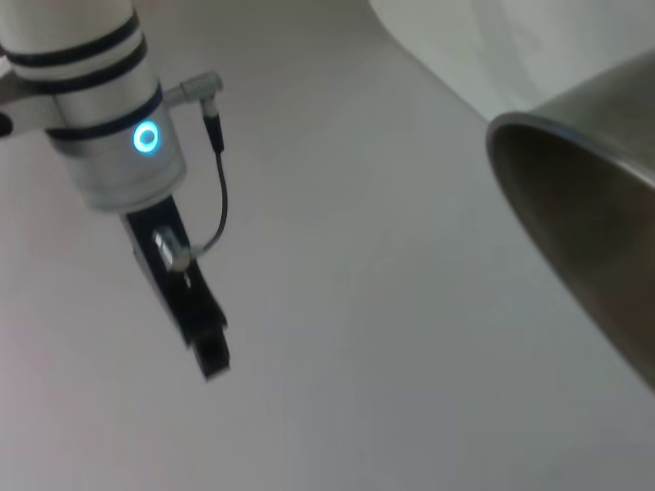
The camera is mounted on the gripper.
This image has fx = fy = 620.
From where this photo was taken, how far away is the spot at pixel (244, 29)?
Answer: About 733 millimetres.
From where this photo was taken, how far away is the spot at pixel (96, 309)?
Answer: About 590 millimetres.
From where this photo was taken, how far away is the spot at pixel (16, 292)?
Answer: About 606 millimetres.
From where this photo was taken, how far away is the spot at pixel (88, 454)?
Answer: About 534 millimetres.
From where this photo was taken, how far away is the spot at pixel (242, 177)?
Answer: About 642 millimetres.
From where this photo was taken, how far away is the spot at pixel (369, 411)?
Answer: About 533 millimetres.
